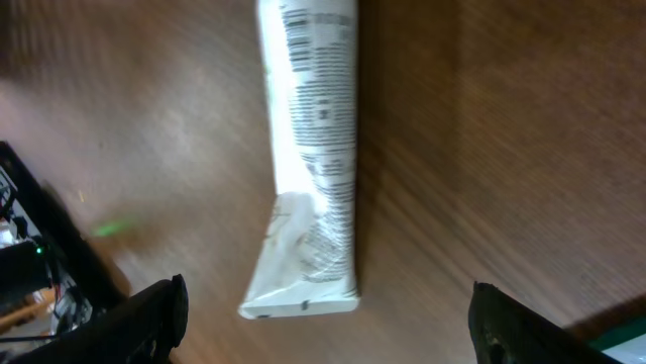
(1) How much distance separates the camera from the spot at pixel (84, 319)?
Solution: about 392 millimeters
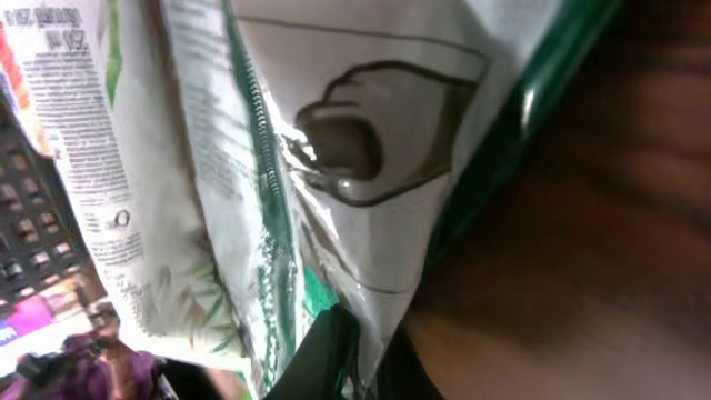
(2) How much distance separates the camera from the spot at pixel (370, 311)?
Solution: about 81 millimeters
